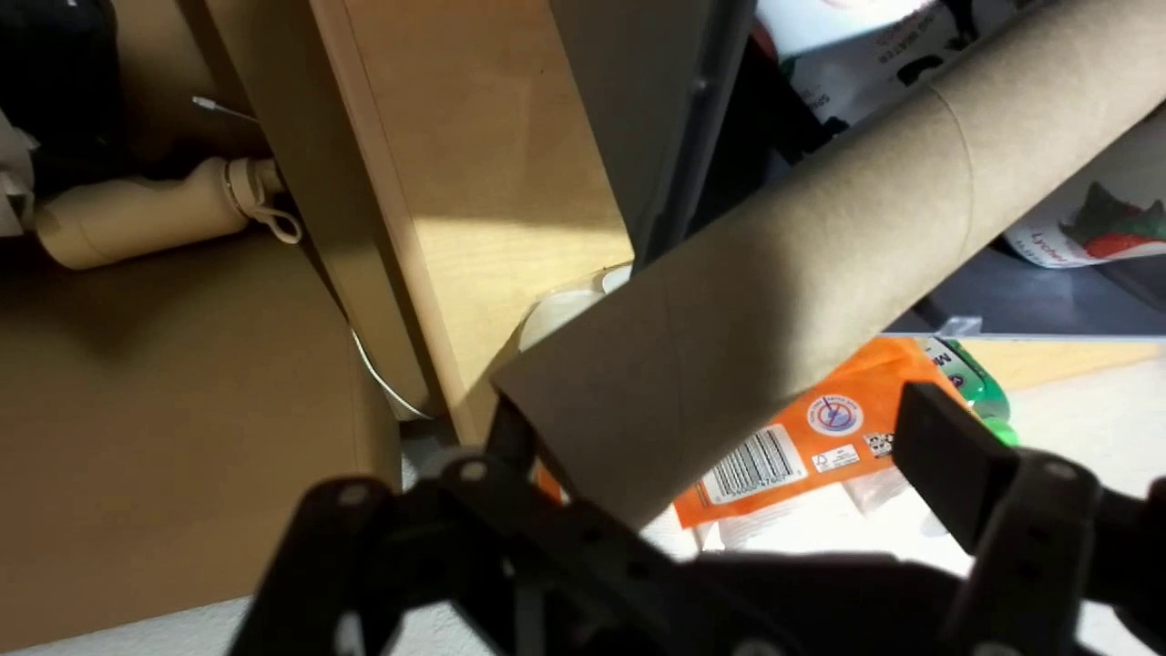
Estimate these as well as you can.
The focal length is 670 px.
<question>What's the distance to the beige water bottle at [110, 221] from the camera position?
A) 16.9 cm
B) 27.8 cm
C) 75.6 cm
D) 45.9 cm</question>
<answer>C)</answer>
